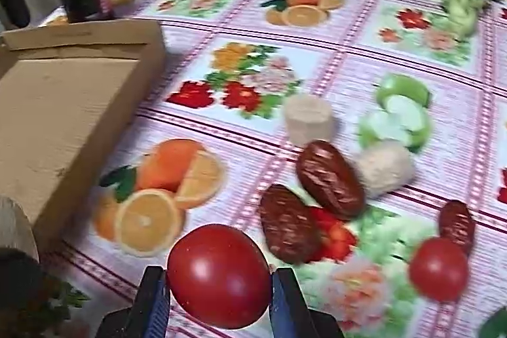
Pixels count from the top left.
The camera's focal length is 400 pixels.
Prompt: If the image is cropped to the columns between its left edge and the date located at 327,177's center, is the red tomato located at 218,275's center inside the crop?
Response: Yes

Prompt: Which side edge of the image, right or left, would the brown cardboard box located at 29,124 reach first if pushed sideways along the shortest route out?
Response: Left

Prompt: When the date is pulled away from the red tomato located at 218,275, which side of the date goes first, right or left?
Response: Right

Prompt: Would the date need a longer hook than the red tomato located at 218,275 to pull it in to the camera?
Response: Yes

